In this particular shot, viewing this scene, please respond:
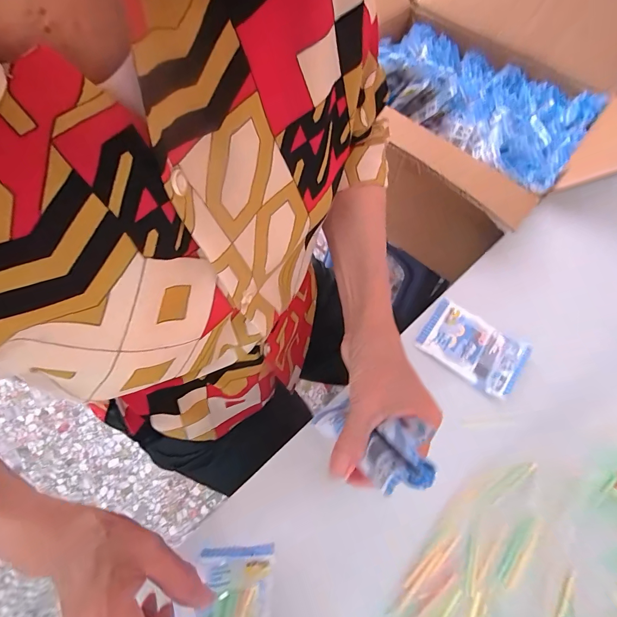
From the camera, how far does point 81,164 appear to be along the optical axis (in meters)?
0.160

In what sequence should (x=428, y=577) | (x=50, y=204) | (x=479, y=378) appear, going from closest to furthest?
1. (x=50, y=204)
2. (x=428, y=577)
3. (x=479, y=378)

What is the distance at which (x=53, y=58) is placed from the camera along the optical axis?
0.428ft

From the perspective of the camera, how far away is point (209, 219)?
0.209 metres

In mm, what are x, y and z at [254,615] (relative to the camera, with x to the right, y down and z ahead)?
(-42, 241, 275)

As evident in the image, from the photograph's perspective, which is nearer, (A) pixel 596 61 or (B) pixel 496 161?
(B) pixel 496 161

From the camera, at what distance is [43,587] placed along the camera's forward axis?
0.879m

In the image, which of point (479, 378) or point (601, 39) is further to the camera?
point (601, 39)

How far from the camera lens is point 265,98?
201 mm

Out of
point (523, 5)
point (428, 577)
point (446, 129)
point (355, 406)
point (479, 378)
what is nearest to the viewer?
point (355, 406)

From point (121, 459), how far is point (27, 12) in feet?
3.552

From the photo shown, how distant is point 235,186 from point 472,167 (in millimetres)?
411

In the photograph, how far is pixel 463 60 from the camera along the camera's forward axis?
64.1cm

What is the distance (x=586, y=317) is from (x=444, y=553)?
1.042ft

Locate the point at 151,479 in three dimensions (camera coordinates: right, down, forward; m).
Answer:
(-0.423, 0.462, 0.948)

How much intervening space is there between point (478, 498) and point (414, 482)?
0.168m

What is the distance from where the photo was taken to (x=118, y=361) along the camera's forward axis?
0.693 ft

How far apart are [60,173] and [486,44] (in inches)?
30.36

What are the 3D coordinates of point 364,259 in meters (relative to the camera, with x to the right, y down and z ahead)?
(0.048, -0.041, 0.300)

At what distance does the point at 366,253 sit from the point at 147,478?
0.957 meters

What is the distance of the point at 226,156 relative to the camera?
205 millimetres

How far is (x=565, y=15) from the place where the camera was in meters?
0.578

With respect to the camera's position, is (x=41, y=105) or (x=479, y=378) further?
(x=479, y=378)
